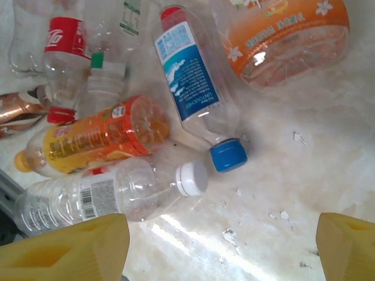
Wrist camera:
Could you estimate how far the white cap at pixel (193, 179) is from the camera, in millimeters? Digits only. 239
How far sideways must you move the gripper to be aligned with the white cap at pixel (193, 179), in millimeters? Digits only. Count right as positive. -25
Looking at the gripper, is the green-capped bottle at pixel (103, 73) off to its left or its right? left
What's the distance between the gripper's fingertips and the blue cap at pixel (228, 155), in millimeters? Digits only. 145
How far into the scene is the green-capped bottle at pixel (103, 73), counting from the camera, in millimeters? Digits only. 316
